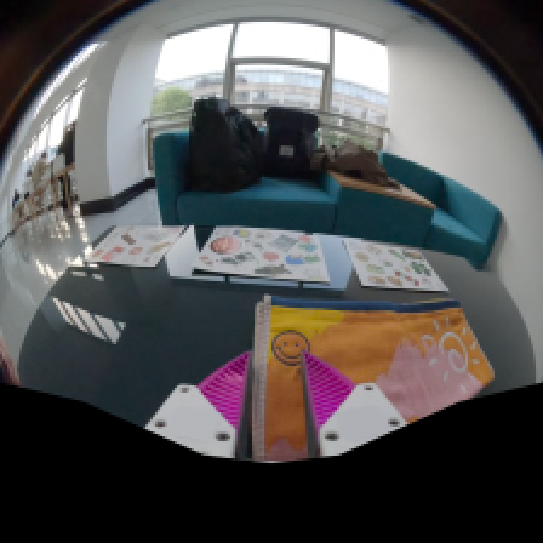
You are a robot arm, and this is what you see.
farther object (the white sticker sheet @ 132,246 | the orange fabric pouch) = The white sticker sheet
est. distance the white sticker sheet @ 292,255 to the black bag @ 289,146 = 86.0 centimeters
